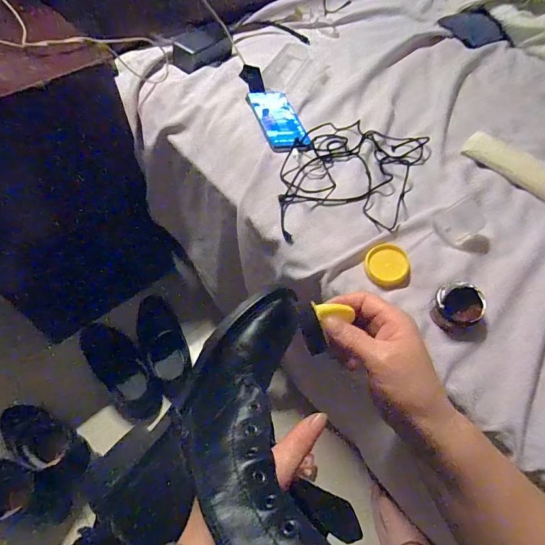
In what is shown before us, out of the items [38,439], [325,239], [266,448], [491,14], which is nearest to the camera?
[266,448]

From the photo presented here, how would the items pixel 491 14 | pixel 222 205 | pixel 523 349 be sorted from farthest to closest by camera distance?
pixel 491 14, pixel 222 205, pixel 523 349

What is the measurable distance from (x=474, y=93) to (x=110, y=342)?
95.6 centimetres

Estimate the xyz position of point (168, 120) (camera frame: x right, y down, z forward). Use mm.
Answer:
(-182, -265, 642)

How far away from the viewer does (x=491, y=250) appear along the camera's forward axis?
50.0 cm

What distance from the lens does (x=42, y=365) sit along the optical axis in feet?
2.595

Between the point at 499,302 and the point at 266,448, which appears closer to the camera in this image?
the point at 266,448

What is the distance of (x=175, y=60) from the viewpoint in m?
0.697

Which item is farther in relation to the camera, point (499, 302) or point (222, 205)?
point (222, 205)

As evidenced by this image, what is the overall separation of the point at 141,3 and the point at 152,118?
231 mm

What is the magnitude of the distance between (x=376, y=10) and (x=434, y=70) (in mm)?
283

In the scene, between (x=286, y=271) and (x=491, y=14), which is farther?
(x=491, y=14)

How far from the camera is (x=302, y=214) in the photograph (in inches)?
21.29

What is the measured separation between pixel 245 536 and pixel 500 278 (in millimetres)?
426

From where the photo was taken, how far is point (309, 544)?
0.226 m

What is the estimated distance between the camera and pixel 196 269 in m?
0.827

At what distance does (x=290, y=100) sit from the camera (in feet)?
2.201

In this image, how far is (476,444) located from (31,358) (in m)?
0.845

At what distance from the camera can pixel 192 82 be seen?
0.679m

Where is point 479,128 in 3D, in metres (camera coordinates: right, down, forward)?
(0.367, -0.256, 0.650)

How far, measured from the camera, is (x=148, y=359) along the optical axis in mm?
853

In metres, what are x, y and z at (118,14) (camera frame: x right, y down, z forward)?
(-0.288, -0.483, 0.688)

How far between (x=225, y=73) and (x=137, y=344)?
0.614 metres
